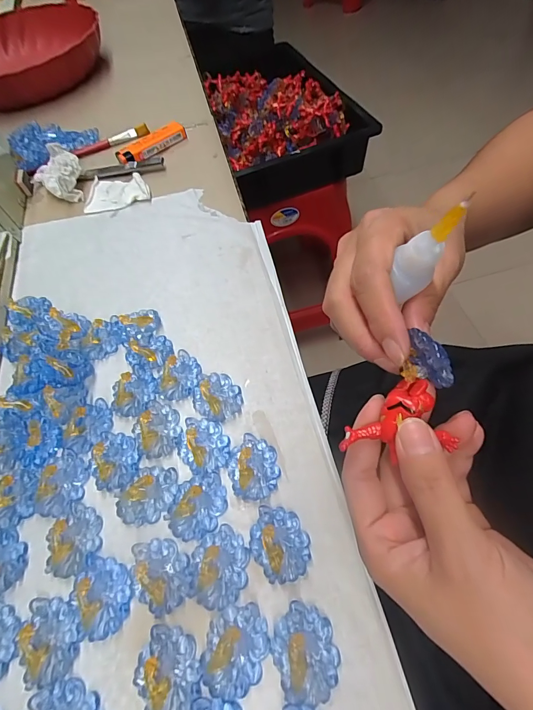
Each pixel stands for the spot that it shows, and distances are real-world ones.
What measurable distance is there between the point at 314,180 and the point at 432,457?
66.1 cm

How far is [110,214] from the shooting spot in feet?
1.189

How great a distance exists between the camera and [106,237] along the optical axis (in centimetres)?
34.4

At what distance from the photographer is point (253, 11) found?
2.809 feet

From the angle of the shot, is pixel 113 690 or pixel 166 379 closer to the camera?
pixel 113 690

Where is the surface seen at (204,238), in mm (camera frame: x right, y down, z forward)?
(-56, -106, 331)

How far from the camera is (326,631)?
177mm

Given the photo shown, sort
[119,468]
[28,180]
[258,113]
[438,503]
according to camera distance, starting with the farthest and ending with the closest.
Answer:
[258,113] → [28,180] → [119,468] → [438,503]

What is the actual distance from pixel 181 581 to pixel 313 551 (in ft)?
0.236

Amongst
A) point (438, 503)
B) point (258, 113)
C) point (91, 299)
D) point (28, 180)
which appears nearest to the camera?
point (438, 503)

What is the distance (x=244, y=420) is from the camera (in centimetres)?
23.9

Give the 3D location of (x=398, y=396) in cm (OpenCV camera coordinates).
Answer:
(6.0, 1.9, 16.6)

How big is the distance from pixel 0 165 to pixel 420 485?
1.550ft

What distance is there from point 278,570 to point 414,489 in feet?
0.294

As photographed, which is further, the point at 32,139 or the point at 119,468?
the point at 32,139

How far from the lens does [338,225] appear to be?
31.27 inches

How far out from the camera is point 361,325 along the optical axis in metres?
0.175

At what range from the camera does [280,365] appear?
0.257 m

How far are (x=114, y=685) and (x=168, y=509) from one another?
8.0 centimetres

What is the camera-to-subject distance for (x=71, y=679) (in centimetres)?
18.0

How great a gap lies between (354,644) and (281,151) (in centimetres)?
74.5

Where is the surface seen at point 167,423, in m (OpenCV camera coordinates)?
(-0.066, 0.046, 0.243)

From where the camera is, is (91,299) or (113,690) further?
(91,299)
